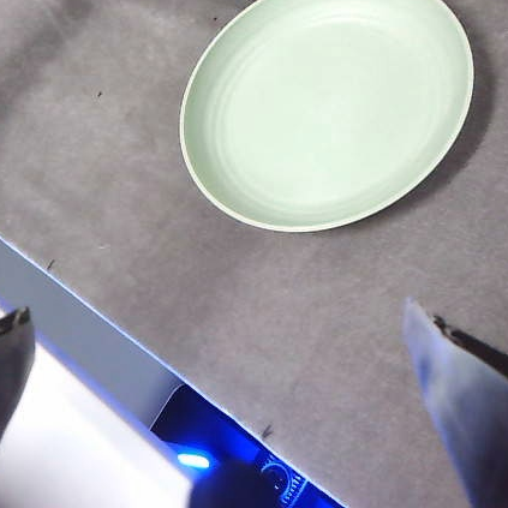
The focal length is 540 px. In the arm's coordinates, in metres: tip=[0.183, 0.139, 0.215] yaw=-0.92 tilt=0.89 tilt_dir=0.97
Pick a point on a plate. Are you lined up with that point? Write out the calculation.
Plate: pixel (327, 100)
Going straight down, the gripper lands at: (353, 414)
Gap right in the image ≈ 0.004 m
Gap up in the image ≈ 0.208 m
Image right, in the arm's axes = (cos(yaw), sin(yaw)) = (cos(-0.92), sin(-0.92)) = (0.606, -0.796)
Image up, in the arm's axes = (-sin(yaw), cos(yaw)) = (0.796, 0.606)
Move = gap right × image right + gap up × image up = 0.004 × (0.606, -0.796) + 0.208 × (0.796, 0.606) = (0.168, 0.123) m
New position = tip + move = (0.183, 0.139) + (0.168, 0.123) = (0.351, 0.262) m
Distance to move = √(0.168² + 0.123²) = 0.208 m
Lined up (within 0.02 m)? 0.208 ≥ 0.02, so no
